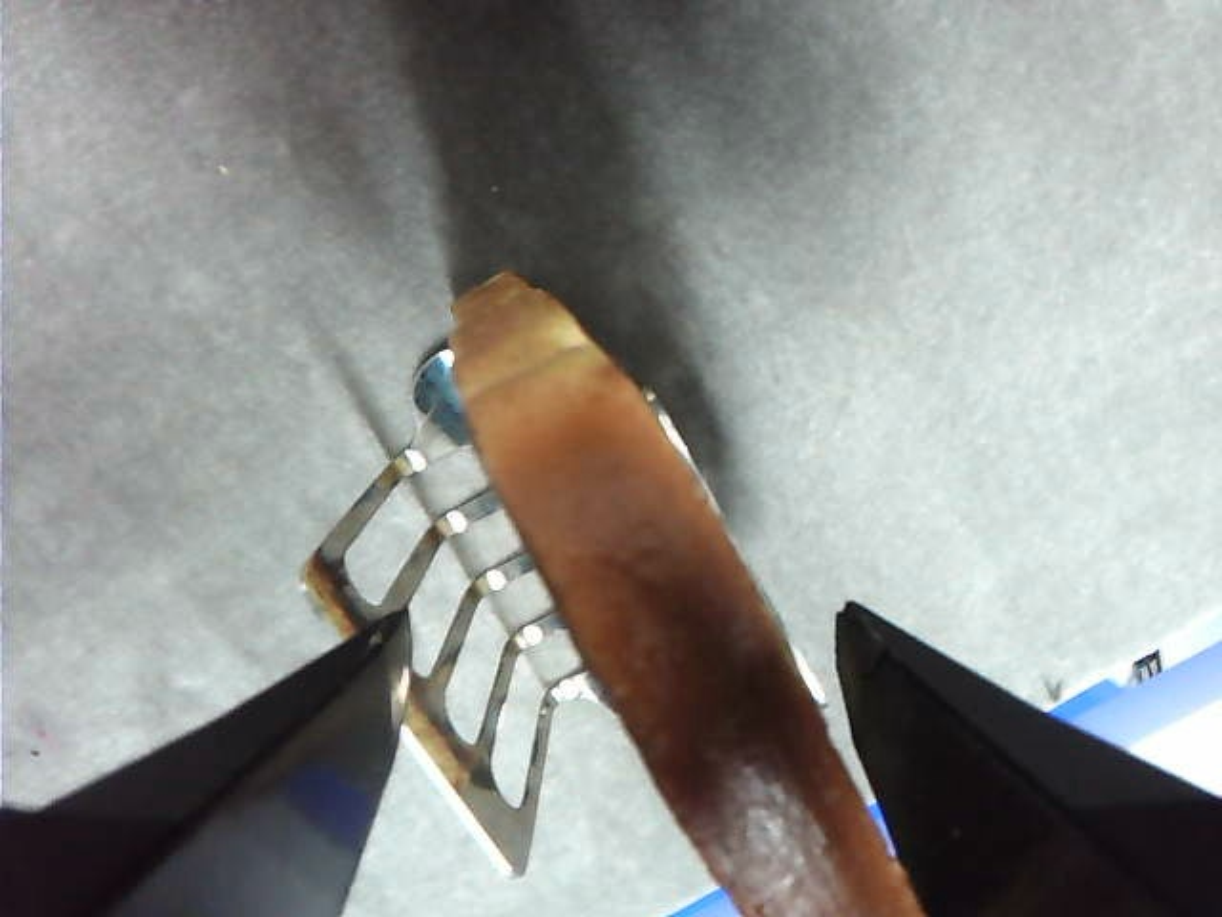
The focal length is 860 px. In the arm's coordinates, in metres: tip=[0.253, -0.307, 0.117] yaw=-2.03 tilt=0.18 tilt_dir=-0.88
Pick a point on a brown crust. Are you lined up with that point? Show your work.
Brown crust: at (631, 633)
Where the gripper would land: (632, 668)
Gap right in the picture ~ -0.001 m
Gap up in the picture ~ 0.011 m
Picture right, in the arm's axes = (cos(yaw), sin(yaw)) = (cos(-2.03), sin(-2.03)) = (-0.443, -0.896)
Picture up, in the arm's axes = (-sin(yaw), cos(yaw)) = (0.896, -0.443)
Move = gap right * picture right + gap up * picture up = -0.001 * (-0.443, -0.896) + 0.011 * (0.896, -0.443) = (0.010, -0.004) m
Target = tip + move = (0.253, -0.307) + (0.010, -0.004) = (0.263, -0.311) m
Length of the move = sqrt(0.010**2 + (-0.004)**2) = 0.011 m
Lined up (within 0.02 m)? 0.011 < 0.02, so yes
